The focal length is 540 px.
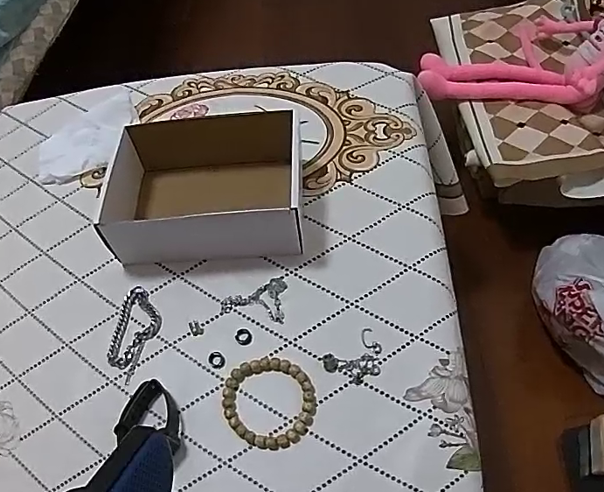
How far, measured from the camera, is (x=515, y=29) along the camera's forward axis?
987 millimetres

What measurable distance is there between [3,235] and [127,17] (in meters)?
1.237

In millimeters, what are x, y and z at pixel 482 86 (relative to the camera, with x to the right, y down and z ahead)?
(321, -296, 915)

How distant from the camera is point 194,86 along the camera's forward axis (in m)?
0.640

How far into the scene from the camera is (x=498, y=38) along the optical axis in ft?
3.239

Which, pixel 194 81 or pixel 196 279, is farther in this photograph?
pixel 194 81

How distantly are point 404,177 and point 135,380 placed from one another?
323 millimetres

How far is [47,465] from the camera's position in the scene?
40.6cm

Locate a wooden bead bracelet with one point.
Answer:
(271, 405)

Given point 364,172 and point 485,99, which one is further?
point 485,99

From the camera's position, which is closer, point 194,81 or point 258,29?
point 194,81

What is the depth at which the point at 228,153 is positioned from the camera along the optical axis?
54.6 cm

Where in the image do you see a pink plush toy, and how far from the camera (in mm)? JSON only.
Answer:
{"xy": [540, 68], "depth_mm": 931}

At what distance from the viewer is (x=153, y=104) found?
63.1 cm

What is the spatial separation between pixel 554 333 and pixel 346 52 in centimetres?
89.3

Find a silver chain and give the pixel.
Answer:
[131, 326]

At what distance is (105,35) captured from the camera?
58.73 inches

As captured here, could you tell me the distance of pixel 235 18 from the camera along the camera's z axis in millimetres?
1469

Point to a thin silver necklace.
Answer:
[260,296]

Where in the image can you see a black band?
(147, 407)

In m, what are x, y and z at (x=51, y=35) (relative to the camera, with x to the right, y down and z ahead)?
(-0.462, -0.375, 0.844)

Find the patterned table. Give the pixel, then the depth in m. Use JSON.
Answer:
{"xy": [365, 471], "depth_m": 0.386}

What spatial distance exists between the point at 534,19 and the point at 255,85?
0.691m
